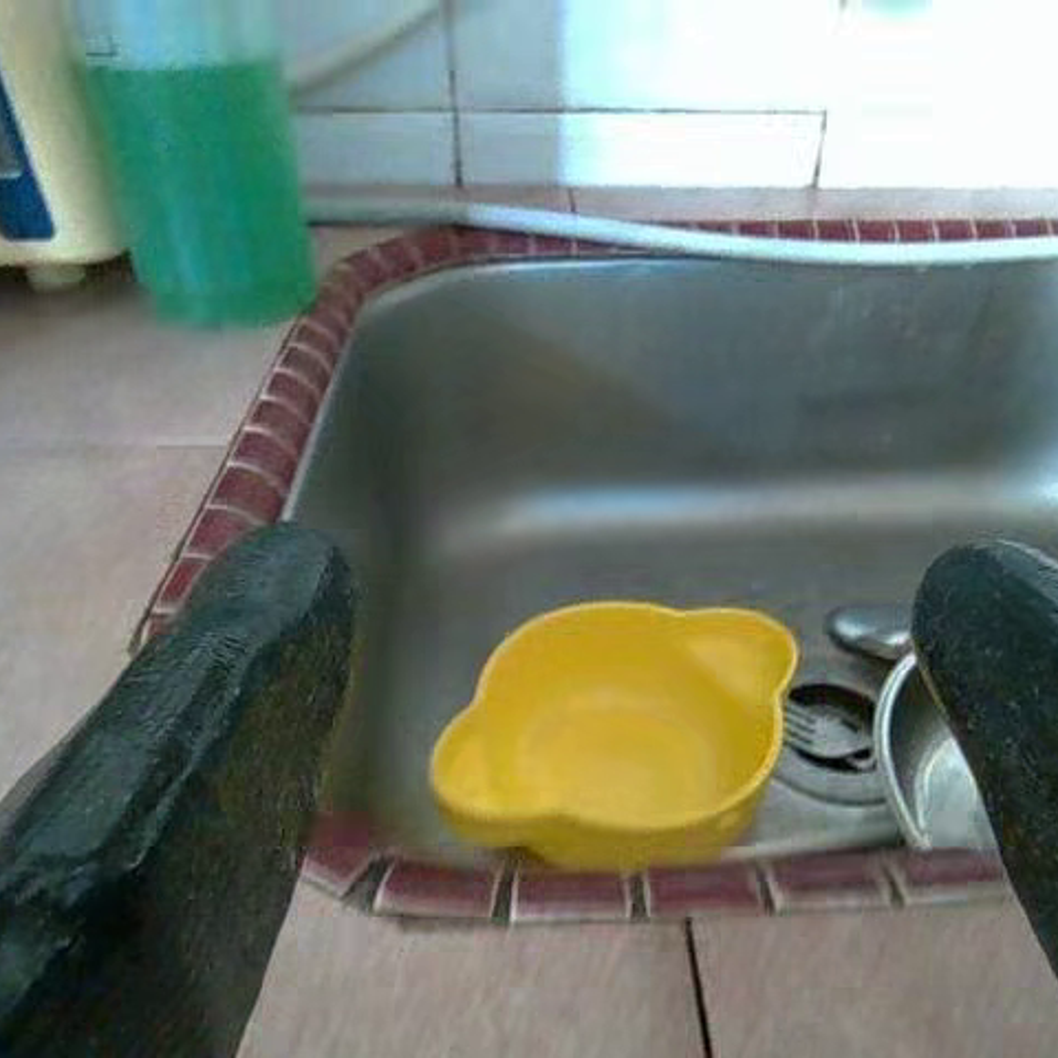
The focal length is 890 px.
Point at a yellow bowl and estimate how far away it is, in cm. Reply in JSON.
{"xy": [616, 741], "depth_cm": 33.4}
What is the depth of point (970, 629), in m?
0.092
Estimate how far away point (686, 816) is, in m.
0.270
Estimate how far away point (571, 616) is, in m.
0.341
